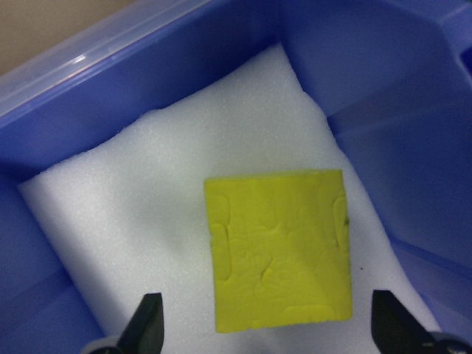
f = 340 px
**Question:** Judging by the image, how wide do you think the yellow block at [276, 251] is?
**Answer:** It's about 5.6 cm across.

